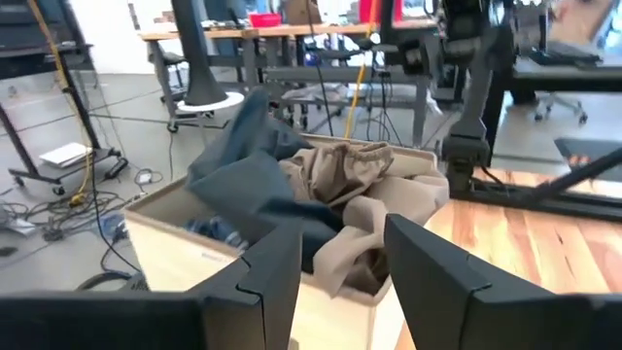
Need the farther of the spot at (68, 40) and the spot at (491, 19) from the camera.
The spot at (68, 40) is the farther one.
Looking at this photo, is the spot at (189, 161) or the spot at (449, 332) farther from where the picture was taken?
The farther one is the spot at (189, 161).
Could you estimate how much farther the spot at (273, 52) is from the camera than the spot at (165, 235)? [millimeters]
My estimate is 2377 mm.
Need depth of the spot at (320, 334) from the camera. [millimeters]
That's 257 mm.
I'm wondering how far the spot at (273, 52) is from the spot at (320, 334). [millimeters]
Looks like 2744 mm.
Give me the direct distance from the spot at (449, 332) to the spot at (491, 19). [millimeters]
Approximately 455 mm.
